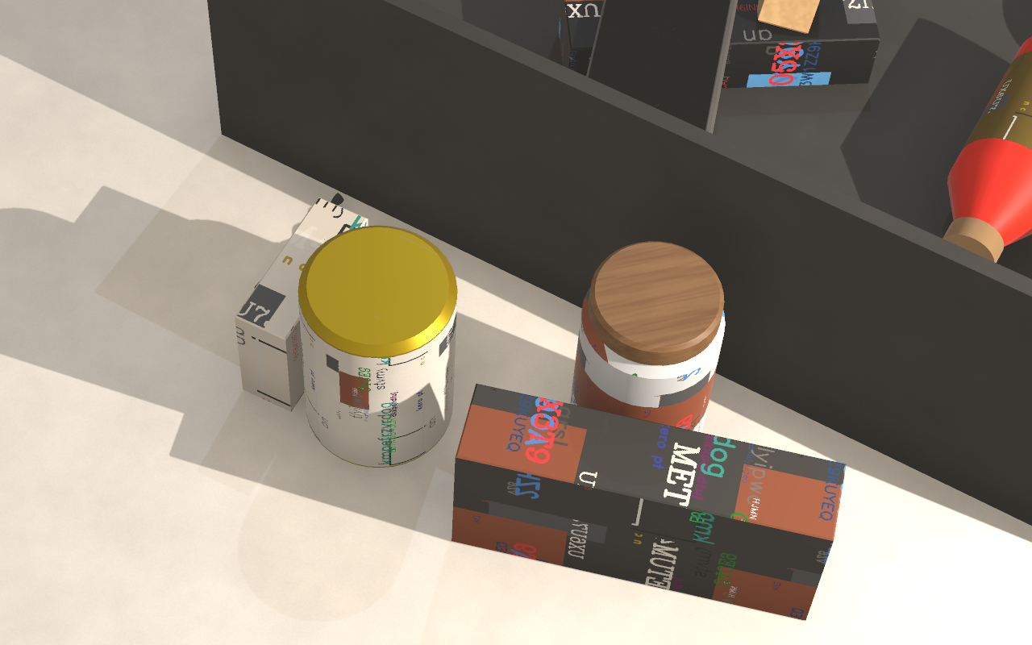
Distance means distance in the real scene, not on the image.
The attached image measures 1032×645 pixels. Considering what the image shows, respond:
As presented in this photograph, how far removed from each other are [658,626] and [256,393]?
0.234 meters

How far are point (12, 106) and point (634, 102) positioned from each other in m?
0.385

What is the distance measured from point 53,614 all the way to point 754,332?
1.196 ft

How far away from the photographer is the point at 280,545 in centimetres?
107.8

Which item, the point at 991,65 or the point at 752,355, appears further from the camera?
the point at 991,65

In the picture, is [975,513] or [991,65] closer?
[975,513]

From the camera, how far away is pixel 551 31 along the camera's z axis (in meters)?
1.261

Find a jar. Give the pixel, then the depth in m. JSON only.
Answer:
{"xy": [651, 335], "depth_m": 0.992}

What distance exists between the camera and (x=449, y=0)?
1270mm

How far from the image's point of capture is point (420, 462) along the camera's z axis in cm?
110.6

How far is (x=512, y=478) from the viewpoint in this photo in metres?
1.018

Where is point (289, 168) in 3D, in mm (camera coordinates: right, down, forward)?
(-122, -83, 1203)

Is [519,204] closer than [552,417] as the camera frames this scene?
No

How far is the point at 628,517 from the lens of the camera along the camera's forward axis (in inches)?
40.28

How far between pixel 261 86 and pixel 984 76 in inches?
16.11

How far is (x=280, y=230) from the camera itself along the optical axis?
3.872ft

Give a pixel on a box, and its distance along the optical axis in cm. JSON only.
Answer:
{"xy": [644, 501], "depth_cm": 100.8}

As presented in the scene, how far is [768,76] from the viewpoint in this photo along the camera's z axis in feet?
4.059

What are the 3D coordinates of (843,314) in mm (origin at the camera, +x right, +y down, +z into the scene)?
(155, -4, 1049)
